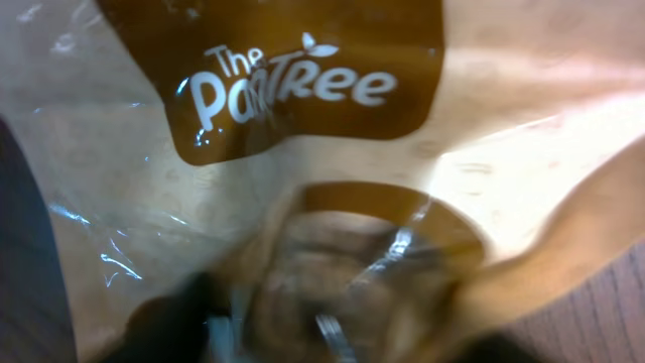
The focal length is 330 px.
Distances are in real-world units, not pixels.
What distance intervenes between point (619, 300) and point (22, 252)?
17.7 cm

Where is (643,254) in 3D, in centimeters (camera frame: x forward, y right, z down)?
(9.0, 9.0, 2.1)

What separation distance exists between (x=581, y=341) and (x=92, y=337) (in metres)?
0.149

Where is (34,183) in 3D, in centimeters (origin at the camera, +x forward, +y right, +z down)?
(9.1, -8.0, 0.1)

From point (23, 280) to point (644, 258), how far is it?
7.18 inches

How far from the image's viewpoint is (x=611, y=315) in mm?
96

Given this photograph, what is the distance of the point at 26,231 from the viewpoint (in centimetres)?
9.6

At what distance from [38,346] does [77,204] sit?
0.182 feet

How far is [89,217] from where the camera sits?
9.2 centimetres

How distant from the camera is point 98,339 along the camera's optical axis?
0.328 ft

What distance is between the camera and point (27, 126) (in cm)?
8.8

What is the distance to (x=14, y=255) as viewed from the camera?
98mm

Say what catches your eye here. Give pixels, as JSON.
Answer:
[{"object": "brown-labelled packet", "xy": [301, 91]}]

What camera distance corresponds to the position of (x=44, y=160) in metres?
0.089

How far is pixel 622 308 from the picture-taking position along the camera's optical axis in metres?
0.095
